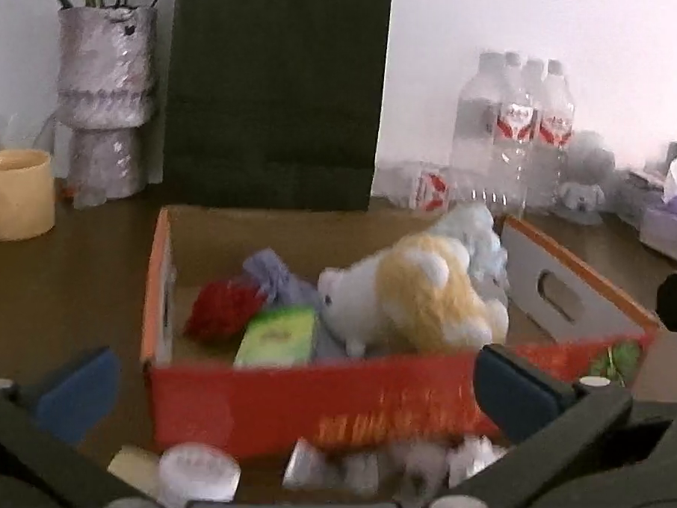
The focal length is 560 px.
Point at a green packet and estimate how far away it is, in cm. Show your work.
Position in the image: (277, 340)
Endpoints: (243, 337), (314, 337)
Size in pixels = 314 - 243 = 71 px
Actual size ~ 4.9 cm
Depth = focal length * actual size / size in pixels = 560 * 4.9 / 71 = 38.6 cm
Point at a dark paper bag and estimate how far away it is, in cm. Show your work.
Position in the image: (276, 78)
Endpoints: (170, 32), (386, 53)
Size in pixels = sqrt((386 - 170)**2 + (53 - 32)**2) = 217 px
Actual size ~ 25.4 cm
Depth = focal length * actual size / size in pixels = 560 * 25.4 / 217 = 65.5 cm
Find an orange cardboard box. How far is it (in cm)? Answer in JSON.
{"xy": [376, 396], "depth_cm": 28.5}
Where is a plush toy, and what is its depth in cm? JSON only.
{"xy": [410, 302], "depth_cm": 34.7}
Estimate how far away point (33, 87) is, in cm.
74.0
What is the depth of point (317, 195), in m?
0.683
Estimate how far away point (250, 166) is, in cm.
66.9
